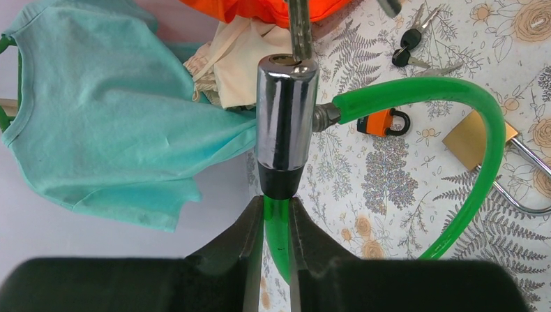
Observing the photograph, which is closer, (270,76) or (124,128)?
(270,76)

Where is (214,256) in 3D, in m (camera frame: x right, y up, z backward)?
(-0.016, -0.026, -0.076)

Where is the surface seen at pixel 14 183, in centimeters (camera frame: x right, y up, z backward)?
(-46.0, -4.9, -53.1)

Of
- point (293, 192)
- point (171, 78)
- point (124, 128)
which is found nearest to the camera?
point (293, 192)

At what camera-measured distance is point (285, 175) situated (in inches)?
4.74

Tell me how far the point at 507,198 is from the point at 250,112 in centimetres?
46.3

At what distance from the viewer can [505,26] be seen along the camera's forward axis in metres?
0.29

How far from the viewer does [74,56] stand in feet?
1.73

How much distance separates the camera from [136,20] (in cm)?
60.8

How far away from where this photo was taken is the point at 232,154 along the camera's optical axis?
21.90 inches

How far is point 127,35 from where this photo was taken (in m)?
0.60

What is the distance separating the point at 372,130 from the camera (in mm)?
409

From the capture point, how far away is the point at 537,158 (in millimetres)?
268

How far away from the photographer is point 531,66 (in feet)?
0.91

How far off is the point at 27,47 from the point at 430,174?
0.63m

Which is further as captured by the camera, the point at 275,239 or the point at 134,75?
the point at 134,75

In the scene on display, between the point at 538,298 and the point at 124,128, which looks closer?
the point at 538,298

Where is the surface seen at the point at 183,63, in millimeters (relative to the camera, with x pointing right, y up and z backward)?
(-198, 199, -657)

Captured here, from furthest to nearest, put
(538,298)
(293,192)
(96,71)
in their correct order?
(96,71) > (538,298) > (293,192)

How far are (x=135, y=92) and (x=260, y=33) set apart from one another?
0.820ft

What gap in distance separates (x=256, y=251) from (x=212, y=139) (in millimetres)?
480

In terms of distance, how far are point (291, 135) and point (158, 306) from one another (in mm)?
83

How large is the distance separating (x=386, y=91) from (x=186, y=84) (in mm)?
600
